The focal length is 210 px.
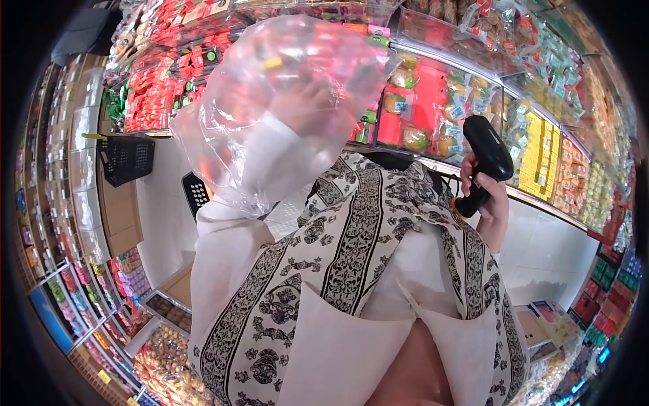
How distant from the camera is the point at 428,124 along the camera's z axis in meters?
0.416

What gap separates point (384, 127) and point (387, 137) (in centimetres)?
2.5

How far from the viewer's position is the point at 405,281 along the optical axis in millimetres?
175

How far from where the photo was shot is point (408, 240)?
192 millimetres

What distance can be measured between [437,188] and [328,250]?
0.869 feet

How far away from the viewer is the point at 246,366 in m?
0.129

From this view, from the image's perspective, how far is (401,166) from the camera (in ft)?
1.164

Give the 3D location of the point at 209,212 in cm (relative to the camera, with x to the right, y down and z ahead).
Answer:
(-19.2, 0.1, 29.2)

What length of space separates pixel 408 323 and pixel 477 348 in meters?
0.076

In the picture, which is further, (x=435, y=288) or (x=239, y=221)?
(x=239, y=221)

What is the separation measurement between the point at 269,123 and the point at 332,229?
0.181m

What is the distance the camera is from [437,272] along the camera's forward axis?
17.9cm

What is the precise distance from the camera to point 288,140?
0.918 feet

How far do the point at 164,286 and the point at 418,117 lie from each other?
172.8cm

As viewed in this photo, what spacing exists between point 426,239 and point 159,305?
1.680 meters

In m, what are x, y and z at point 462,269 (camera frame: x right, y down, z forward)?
(0.126, 0.055, 0.163)

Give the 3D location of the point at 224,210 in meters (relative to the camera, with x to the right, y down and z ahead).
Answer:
(-0.169, -0.002, 0.304)

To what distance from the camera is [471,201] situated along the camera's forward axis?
0.275 metres

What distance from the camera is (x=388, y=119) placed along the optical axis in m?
0.431
